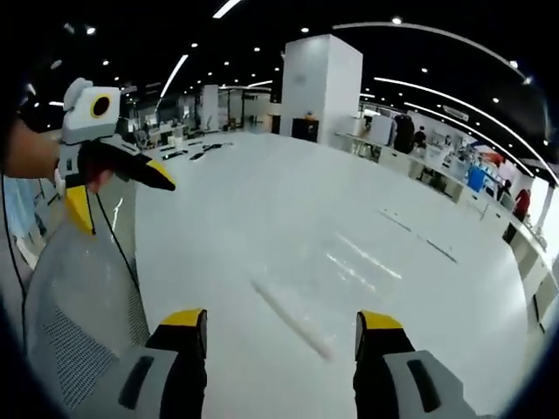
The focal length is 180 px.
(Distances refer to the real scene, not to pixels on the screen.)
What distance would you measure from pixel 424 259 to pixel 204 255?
0.45 metres

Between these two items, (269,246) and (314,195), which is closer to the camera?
(269,246)

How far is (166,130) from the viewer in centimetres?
388.0

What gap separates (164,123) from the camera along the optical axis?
14.061ft

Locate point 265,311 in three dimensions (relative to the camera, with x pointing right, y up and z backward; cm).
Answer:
(-2.1, -11.6, -22.6)

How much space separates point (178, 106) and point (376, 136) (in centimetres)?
579.7

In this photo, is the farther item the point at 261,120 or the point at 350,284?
the point at 261,120

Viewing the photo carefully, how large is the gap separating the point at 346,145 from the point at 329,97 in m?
0.91

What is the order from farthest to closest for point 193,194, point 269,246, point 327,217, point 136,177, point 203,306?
1. point 193,194
2. point 327,217
3. point 269,246
4. point 203,306
5. point 136,177

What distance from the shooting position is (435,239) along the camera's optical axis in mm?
372

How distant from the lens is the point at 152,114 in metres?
3.98

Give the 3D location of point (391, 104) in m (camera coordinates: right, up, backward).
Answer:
(3.674, 3.989, -4.284)

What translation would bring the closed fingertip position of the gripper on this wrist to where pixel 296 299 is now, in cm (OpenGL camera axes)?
(1.1, -5.1, -11.6)

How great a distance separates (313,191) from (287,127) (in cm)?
288.3

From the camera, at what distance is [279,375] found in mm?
154

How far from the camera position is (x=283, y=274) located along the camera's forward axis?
281mm

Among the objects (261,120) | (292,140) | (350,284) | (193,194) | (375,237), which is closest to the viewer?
(350,284)

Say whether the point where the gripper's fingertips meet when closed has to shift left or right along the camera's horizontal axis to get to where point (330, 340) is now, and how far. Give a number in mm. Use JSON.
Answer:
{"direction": "right", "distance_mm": 51}

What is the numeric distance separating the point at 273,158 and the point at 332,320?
755 millimetres

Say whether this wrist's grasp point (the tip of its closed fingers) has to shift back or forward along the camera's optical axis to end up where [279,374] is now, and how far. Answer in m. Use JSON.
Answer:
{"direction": "forward", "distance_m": 0.027}

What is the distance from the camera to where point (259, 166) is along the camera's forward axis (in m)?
0.71

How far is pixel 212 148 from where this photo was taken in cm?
99.6

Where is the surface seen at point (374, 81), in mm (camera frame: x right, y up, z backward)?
(2824, 4324, -3742)

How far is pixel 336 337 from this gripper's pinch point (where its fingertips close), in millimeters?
127

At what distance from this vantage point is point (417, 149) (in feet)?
6.04

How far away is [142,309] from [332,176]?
69.3cm

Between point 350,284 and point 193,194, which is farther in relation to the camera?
point 193,194
